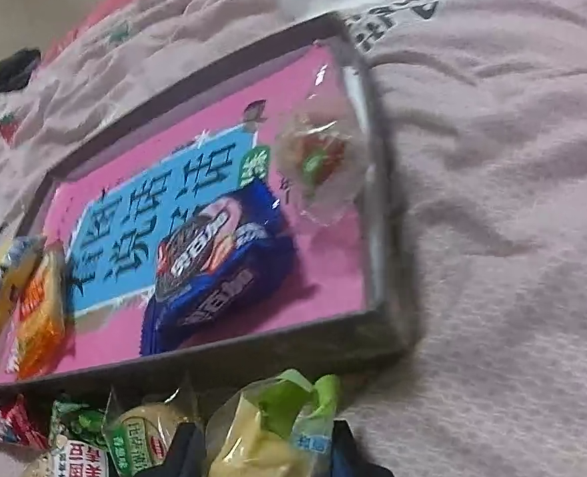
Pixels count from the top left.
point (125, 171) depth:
31.0 cm
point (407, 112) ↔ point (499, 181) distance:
6.8 cm
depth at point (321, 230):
17.0 cm
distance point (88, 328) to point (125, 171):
14.5 cm
